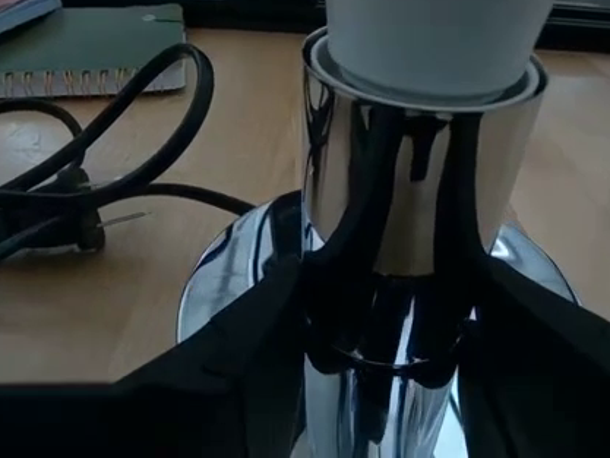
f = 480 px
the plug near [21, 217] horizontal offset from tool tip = left: 12 cm
